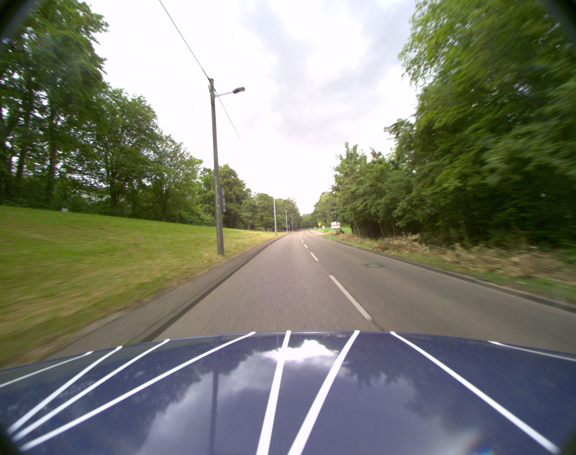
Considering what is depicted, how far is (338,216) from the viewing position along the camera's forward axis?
31043mm

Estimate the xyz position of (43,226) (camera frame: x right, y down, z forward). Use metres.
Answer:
(-9.61, -0.12, 7.90)

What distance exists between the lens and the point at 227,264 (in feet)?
30.8

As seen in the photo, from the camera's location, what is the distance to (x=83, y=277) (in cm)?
516

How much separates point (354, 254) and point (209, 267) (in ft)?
25.9

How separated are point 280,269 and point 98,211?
22273mm

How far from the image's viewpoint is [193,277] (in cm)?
682

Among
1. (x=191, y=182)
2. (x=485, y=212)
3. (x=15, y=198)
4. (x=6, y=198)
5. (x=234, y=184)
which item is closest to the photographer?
(x=485, y=212)

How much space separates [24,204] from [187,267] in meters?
18.2

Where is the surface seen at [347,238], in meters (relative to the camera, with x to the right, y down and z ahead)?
(5.54, 0.79, 19.26)

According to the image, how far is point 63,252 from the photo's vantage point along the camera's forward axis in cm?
633

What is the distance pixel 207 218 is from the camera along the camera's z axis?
44740 mm

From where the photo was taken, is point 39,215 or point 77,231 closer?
point 77,231

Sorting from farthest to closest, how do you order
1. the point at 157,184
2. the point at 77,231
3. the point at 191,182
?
the point at 191,182, the point at 157,184, the point at 77,231

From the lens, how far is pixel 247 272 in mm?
7968

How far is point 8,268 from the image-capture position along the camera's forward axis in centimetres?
470

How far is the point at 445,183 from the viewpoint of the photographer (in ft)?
23.9

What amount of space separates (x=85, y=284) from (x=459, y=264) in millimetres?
10261

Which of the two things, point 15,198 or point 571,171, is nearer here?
point 571,171

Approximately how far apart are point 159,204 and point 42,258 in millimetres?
29200

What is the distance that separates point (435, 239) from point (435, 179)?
500 centimetres

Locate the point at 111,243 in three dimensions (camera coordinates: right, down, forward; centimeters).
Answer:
(-743, 58, 845)

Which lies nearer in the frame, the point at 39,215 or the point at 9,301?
the point at 9,301
